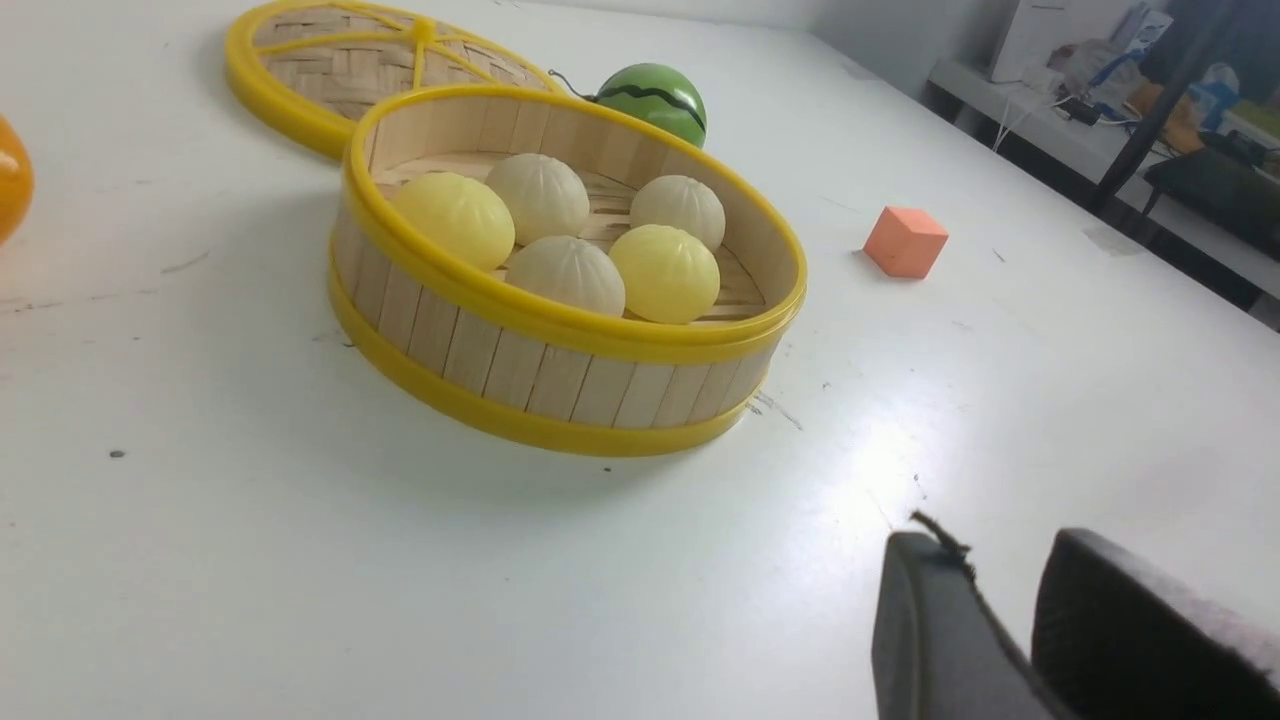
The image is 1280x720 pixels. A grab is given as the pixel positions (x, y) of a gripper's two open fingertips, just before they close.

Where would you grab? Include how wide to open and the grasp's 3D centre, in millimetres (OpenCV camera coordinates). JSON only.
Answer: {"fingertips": [[287, 187], [442, 210]], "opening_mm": 68, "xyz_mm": [-127, -79, 415]}

